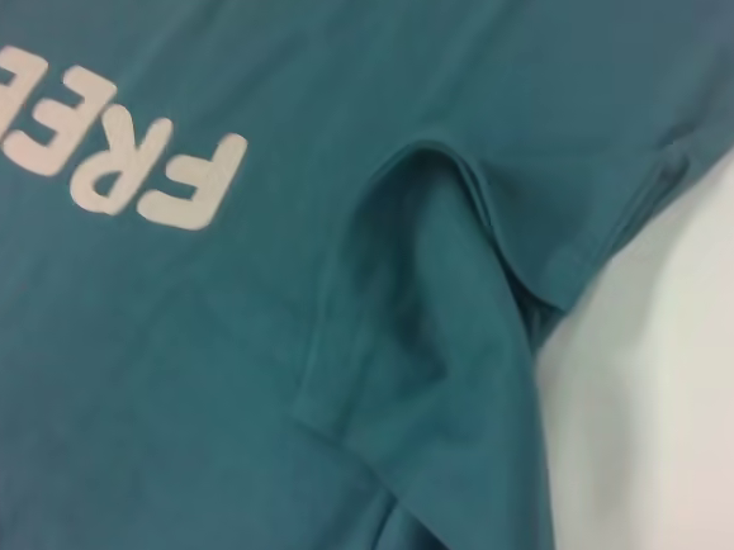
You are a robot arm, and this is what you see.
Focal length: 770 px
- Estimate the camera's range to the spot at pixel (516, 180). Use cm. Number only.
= 28.7
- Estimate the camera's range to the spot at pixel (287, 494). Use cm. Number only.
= 25.7
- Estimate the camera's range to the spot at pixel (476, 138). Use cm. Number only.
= 30.3
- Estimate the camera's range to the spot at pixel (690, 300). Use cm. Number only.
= 26.2
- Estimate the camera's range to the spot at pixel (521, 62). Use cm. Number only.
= 31.3
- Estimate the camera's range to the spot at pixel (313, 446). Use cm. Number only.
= 26.2
